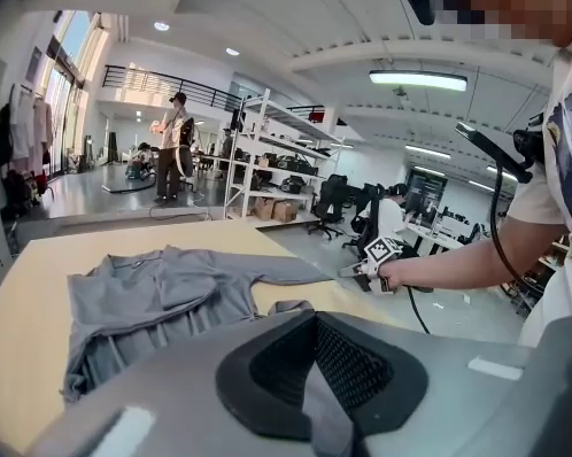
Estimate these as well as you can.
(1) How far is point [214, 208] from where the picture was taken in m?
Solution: Roughly 2.74m
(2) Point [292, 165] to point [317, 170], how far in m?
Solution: Roughly 0.87m
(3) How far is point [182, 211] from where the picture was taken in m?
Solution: Roughly 2.37m
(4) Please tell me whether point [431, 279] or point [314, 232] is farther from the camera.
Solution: Point [314, 232]
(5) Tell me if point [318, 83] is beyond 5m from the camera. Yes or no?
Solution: No
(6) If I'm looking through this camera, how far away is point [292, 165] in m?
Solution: Roughly 2.84m
